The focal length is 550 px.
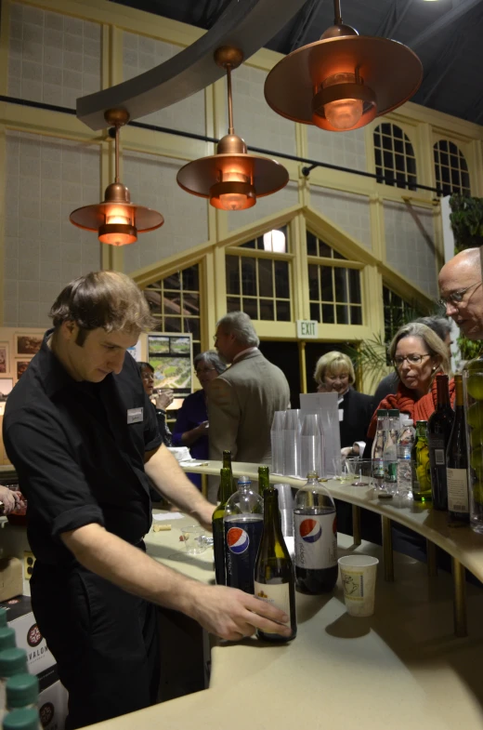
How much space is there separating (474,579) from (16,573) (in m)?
1.89

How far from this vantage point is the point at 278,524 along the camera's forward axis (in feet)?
4.27

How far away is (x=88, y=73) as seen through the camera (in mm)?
6309

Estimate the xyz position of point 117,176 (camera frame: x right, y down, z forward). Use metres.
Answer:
(-0.70, -1.06, 3.07)

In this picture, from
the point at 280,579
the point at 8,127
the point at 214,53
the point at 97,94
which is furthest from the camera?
the point at 8,127

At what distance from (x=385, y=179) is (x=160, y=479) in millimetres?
7153

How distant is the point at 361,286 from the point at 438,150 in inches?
112

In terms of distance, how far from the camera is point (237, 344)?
3178mm

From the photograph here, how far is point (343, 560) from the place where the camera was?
1421 mm

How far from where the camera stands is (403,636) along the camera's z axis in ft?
4.22

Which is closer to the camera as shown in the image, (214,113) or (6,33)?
(6,33)

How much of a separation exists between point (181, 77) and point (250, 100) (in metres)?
5.38

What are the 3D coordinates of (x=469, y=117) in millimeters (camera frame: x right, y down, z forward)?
(3781, -4097, 9094)

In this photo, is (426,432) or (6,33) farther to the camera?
(6,33)

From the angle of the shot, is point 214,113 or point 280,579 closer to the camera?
point 280,579

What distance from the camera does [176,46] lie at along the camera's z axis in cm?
689

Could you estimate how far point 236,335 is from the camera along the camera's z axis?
3.15 m

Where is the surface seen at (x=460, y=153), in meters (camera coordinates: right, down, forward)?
(3.62, -3.49, 9.07)

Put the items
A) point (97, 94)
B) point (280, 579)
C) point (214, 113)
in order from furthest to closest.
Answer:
point (214, 113) > point (97, 94) > point (280, 579)

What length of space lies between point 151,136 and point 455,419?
243 inches

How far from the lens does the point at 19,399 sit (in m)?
1.40

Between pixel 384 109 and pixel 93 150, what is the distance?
5.00 meters

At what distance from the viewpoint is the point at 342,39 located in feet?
5.43
